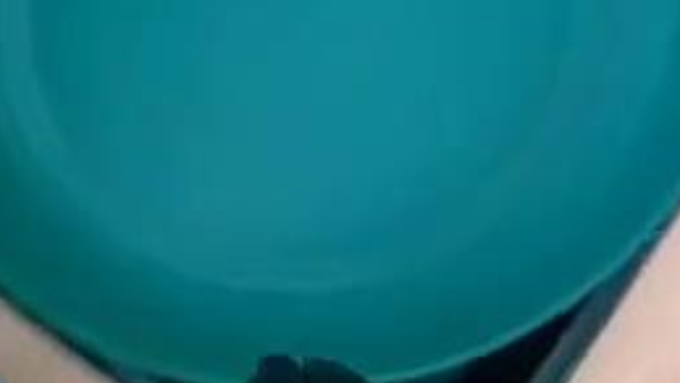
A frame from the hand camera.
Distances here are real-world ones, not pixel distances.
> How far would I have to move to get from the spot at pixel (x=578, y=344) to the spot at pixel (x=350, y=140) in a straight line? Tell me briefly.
Estimated: 0.094 meters.
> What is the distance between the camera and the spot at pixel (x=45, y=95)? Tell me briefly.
0.278 meters.
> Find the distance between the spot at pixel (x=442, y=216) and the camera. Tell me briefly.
0.272 meters or so.
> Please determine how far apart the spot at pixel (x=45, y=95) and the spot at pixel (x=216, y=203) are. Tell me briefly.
Close to 0.069 meters.
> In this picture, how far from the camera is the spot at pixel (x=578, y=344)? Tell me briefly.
About 0.254 meters.
